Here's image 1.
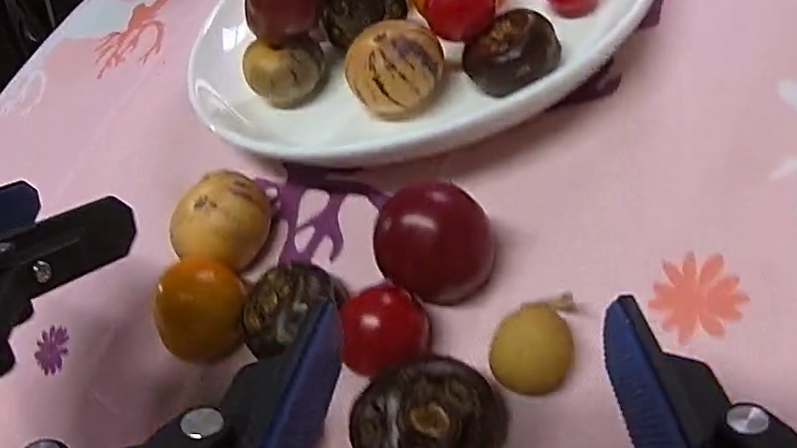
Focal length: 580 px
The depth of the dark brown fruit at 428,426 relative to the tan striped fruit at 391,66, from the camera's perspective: closer.
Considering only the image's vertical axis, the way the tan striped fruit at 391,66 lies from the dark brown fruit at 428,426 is up.
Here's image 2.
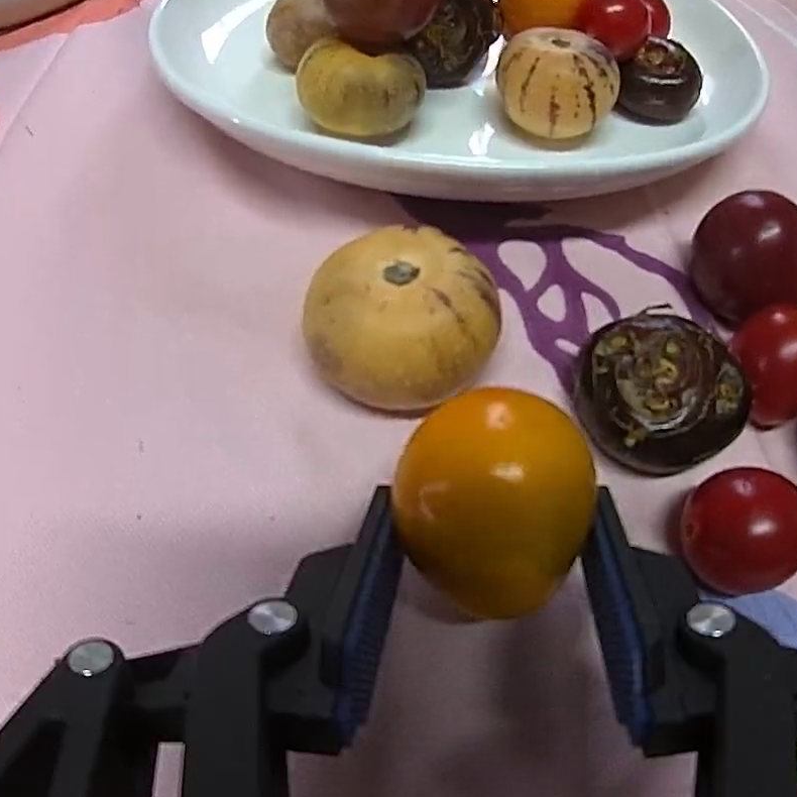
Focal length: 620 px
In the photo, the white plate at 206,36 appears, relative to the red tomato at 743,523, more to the left.
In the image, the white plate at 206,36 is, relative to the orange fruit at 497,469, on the left.
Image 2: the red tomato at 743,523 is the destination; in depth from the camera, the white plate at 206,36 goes closer
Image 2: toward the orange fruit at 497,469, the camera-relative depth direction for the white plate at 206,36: closer
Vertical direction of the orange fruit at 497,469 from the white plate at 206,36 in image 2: down
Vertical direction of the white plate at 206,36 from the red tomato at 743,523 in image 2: up
